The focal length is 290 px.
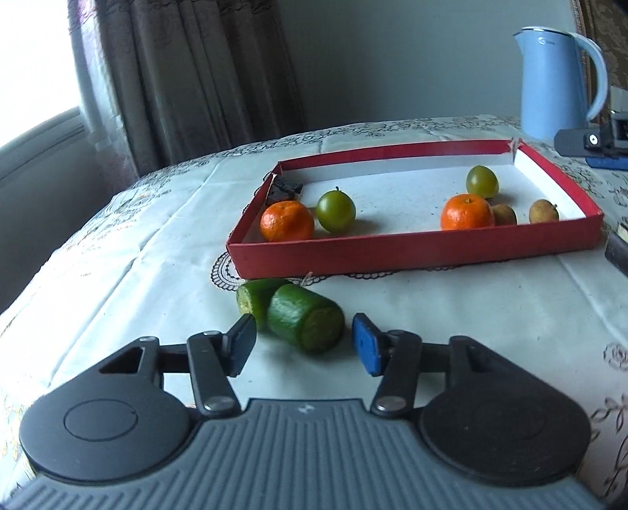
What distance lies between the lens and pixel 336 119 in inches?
48.33

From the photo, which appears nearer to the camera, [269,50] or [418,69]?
[418,69]

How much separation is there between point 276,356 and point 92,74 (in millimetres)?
886

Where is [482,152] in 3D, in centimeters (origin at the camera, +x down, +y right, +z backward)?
(-12.0, 22.2, -30.3)

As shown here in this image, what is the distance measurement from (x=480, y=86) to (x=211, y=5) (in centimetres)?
104.1

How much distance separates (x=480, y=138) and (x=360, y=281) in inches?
16.06

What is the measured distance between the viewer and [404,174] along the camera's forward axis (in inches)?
12.84

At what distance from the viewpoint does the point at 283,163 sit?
356mm

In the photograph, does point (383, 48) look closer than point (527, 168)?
No

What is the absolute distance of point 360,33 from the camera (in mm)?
944

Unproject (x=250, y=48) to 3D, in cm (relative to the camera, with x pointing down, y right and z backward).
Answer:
(-82.4, -22.7, -98.4)

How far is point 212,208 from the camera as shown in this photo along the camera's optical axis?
0.363m

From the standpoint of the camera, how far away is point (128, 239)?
1.156 feet

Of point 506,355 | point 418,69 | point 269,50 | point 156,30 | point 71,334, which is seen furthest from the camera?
point 269,50

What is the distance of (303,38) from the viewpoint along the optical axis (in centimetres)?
104.8

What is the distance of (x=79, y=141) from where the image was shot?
64.4cm

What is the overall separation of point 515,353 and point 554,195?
20.5cm
